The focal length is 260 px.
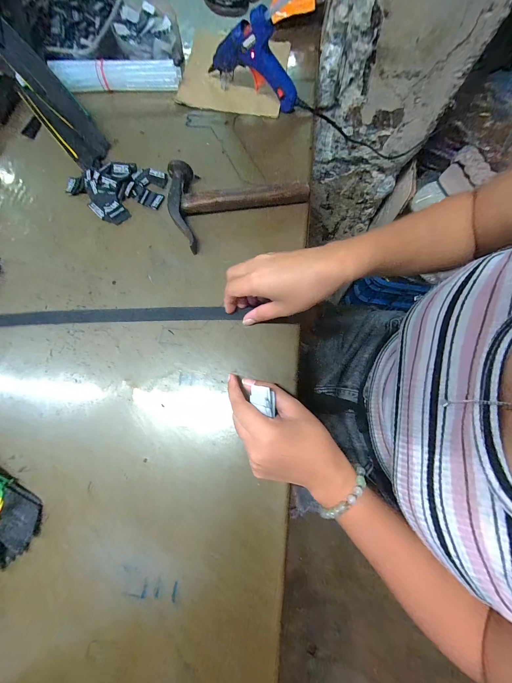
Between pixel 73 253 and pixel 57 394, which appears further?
pixel 73 253

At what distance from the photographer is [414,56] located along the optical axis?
1.171ft

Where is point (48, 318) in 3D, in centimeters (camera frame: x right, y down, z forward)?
(-25.6, -2.9, 32.2)

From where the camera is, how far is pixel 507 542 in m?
0.145

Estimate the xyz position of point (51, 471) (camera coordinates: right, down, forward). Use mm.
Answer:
(-220, 139, 280)

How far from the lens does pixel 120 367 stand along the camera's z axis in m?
0.307

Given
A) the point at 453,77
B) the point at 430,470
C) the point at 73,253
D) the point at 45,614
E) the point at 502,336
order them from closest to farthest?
1. the point at 502,336
2. the point at 430,470
3. the point at 45,614
4. the point at 73,253
5. the point at 453,77

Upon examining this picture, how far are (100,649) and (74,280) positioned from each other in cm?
38.4

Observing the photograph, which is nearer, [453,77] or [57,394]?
[57,394]

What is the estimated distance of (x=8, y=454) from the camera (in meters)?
0.283

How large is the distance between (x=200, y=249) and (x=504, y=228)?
0.323m

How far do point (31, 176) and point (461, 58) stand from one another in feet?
2.026

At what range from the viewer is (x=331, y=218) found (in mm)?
674

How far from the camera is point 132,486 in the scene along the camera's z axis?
27.4 centimetres

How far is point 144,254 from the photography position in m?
0.344

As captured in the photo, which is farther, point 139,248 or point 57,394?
point 139,248

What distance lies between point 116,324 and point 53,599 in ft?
0.922

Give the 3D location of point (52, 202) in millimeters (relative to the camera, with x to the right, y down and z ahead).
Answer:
(-282, -192, 361)

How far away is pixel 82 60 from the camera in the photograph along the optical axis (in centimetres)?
39.1

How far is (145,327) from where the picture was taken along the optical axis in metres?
0.318

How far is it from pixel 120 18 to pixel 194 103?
0.179m

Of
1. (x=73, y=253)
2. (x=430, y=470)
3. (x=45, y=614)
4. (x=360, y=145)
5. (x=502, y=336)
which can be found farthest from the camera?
(x=360, y=145)

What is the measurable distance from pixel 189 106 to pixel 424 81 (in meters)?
0.352
